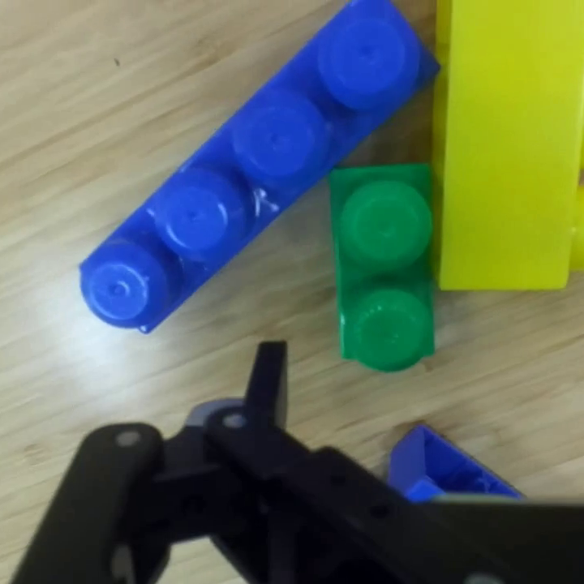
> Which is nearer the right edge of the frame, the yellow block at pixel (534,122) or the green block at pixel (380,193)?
the yellow block
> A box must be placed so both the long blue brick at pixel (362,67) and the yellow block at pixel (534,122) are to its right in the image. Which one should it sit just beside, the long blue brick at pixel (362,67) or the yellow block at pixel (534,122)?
the long blue brick
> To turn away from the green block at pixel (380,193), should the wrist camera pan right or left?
left
